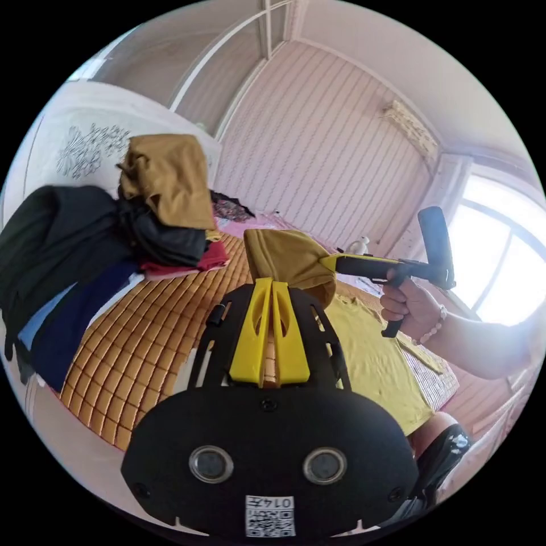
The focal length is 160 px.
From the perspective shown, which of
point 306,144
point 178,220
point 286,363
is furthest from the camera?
point 306,144

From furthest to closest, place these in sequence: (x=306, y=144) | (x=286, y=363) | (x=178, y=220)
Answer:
(x=306, y=144) → (x=178, y=220) → (x=286, y=363)

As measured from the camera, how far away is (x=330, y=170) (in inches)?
63.52

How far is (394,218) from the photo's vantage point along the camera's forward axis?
179.3 centimetres

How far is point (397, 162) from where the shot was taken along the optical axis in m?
1.393

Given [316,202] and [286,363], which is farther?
[316,202]

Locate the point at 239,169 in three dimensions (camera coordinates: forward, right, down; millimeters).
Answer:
(1645, -439, -1333)

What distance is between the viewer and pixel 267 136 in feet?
4.687

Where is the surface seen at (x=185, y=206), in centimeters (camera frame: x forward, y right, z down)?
(30.9, -20.7, -16.7)

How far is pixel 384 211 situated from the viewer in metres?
1.784

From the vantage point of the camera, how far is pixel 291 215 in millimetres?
1961

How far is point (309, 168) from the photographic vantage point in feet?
5.321

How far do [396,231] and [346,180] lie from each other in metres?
1.012

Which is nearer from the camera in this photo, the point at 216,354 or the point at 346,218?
the point at 216,354

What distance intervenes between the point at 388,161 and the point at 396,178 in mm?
255

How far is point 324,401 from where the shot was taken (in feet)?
0.152

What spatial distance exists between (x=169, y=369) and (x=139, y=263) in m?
0.223

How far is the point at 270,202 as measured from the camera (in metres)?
1.873

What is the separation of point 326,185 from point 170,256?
6.544 ft

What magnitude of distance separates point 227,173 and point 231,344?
215.6cm

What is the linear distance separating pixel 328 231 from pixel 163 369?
2193 millimetres

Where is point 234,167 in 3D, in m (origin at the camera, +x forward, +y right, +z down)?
(1.632, -0.510, -1.359)

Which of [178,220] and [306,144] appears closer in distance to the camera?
[178,220]
